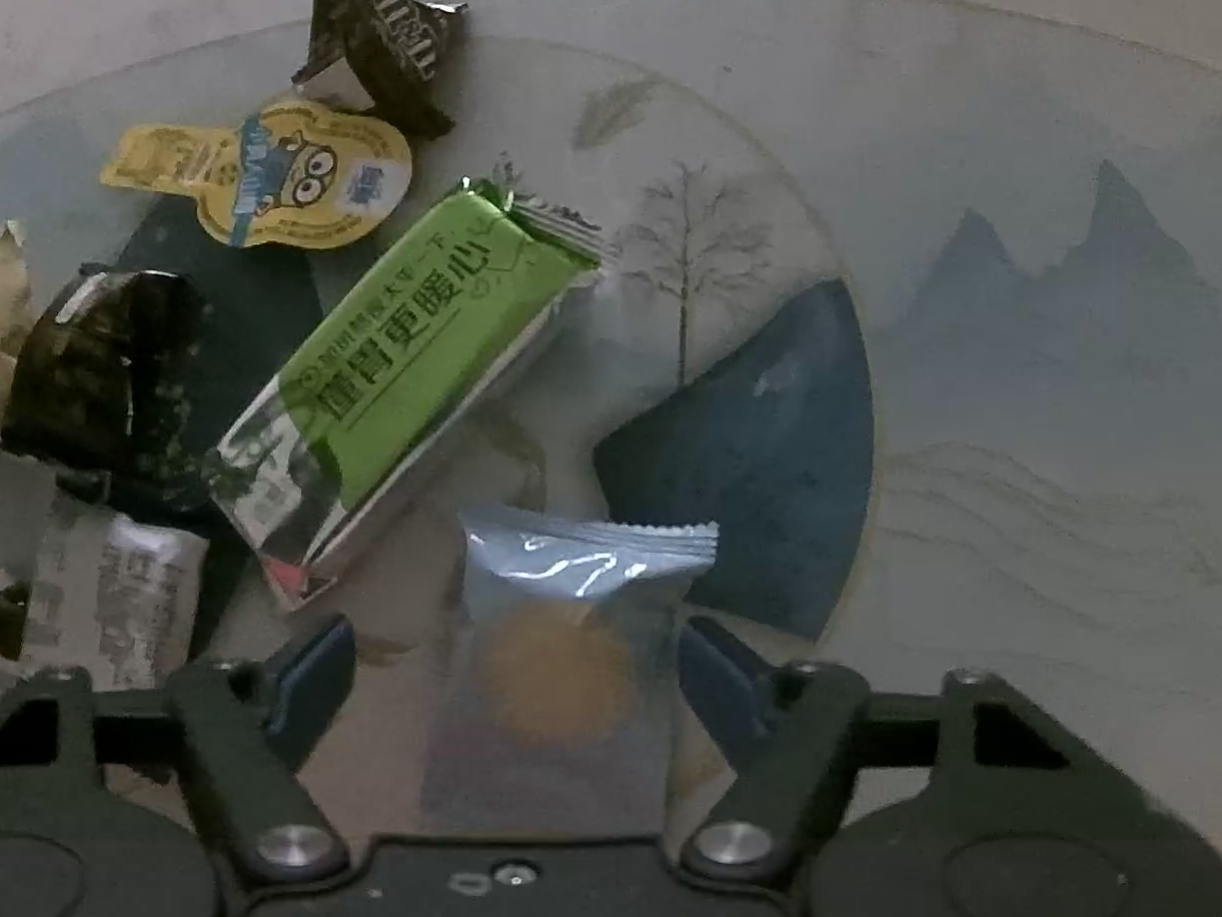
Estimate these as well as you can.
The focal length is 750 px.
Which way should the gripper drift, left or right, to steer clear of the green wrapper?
Right

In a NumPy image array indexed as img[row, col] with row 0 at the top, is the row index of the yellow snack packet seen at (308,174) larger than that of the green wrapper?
No

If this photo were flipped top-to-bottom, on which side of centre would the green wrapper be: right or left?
Left

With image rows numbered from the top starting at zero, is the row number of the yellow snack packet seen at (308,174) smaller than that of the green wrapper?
Yes

